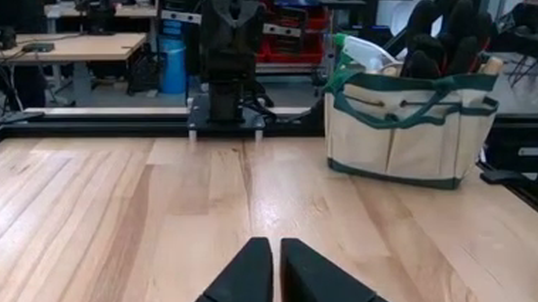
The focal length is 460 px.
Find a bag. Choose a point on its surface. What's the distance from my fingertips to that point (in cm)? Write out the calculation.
Where the fingertips would meet: pixel (277, 262), depth ≈ 11.0 cm
Bag: pixel (409, 124), depth ≈ 53.6 cm
Ahead = object depth − fingertip depth = 53.6 − 11.0 = 42.6 cm
Right of the fingertips ≈ 19.4 cm
Down from the fingertips ≈ -8.8 cm
Straight-line distance = √(ahead² + right² + down²) = √(42.6² + 19.4² + (-8.8)²) = 47.6 cm
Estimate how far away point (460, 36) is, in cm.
52.0
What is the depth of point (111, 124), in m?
0.774
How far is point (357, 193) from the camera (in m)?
0.570
